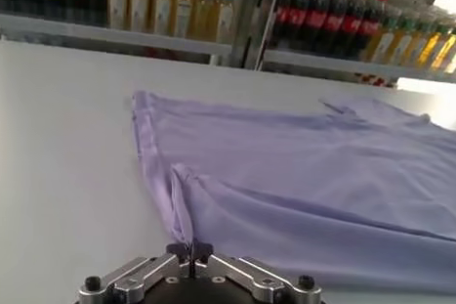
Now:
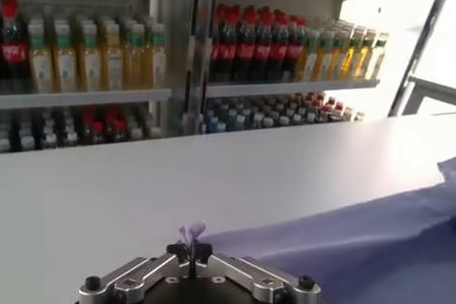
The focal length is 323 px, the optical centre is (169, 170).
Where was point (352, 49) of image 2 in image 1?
[437, 35]
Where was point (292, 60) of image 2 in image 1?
[365, 37]
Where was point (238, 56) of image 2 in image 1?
[307, 23]
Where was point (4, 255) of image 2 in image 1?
[60, 98]
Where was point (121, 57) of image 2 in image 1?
[190, 5]
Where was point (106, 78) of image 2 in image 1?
[173, 24]
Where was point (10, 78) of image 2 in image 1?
[88, 9]
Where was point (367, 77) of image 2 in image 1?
[449, 70]
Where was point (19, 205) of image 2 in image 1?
[77, 76]
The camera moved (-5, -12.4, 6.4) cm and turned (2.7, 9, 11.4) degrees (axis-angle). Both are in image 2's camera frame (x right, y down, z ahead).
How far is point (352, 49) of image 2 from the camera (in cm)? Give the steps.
Match in image 1: (437, 35)
Lens distortion: small
Without the rotation = (437, 35) rotated by (-2.7, -9, -11.4) degrees = (331, 25)
Disparity in y = 25 − 49 = -24 px
Pixels from centre = 25 − 170 = -145 px
Depth = (focal length × move down − pixels from centre × move ahead) / disparity = (323 × (-12.4) − (-145) × 6.4) / (-24) = (-4005.2 − (-928)) / (-24) = -3077.2 / (-24) = 128.2 cm
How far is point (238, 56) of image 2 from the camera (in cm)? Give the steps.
Match in image 1: (307, 23)
Lens distortion: small
Without the rotation = (307, 23) rotated by (-2.7, -9, -11.4) degrees = (221, 29)
Disparity in y = 29 − 56 = -27 px
Pixels from centre = 29 − 170 = -141 px
Depth = (focal length × move down − pixels from centre × move ahead) / disparity = (323 × (-12.4) − (-141) × 6.4) / (-27) = (-4005.2 − (-902.4)) / (-27) = -3102.8 / (-27) = 114.9 cm
